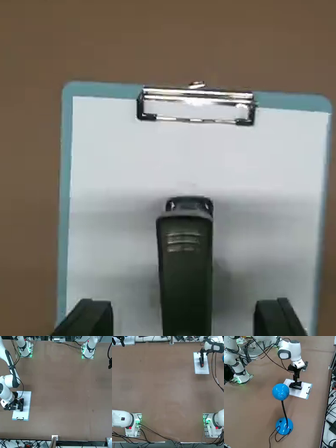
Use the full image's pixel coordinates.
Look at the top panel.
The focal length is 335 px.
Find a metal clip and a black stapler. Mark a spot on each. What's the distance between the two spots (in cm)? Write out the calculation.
Metal clip: at (197, 105), depth ≈ 27.1 cm
Black stapler: at (186, 276), depth ≈ 20.7 cm
Difference across the image ≈ 12.4 cm
Depth difference = 27.1 - 20.7 = 6.4 cm
Distance = √(difference across the image² + depth difference²) = √(12.4² + 6.4²) = 14.0 cm
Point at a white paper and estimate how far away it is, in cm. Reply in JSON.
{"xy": [119, 163], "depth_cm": 27.5}
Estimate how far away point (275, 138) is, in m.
0.28
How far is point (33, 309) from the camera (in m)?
0.28
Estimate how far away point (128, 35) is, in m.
0.27
